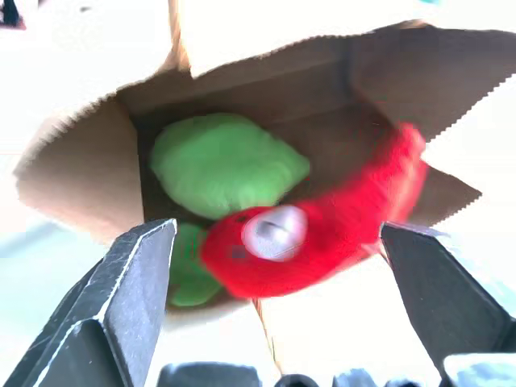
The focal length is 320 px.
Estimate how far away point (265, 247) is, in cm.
13.5
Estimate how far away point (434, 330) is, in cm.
7.7
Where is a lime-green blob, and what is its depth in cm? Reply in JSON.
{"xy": [218, 164], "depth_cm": 18.7}
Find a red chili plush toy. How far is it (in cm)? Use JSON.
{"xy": [266, 251], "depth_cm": 13.6}
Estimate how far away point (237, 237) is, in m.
0.145
